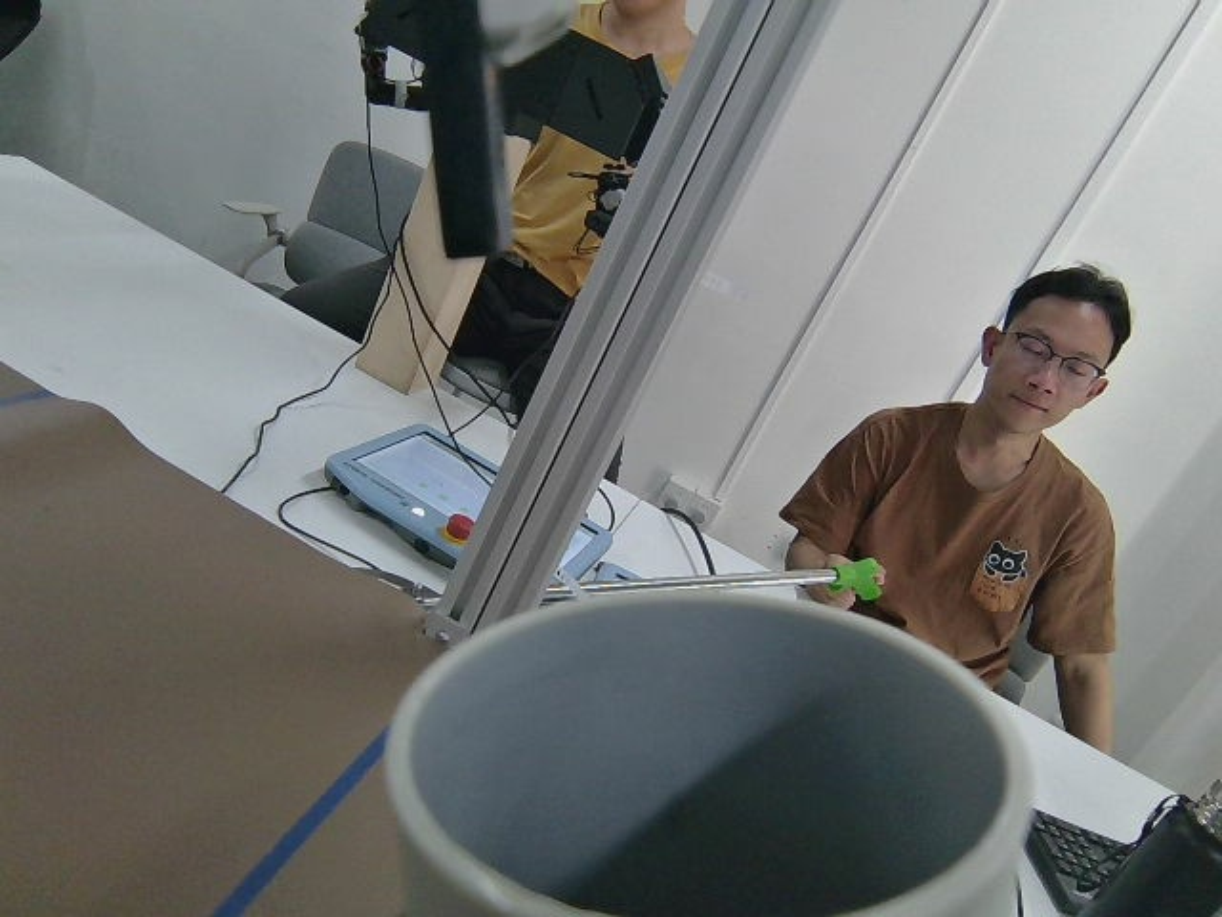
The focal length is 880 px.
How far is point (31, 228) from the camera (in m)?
1.227
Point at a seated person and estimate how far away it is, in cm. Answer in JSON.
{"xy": [963, 537], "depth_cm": 150.8}
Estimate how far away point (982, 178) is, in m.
2.212
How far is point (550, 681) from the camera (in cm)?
14.8
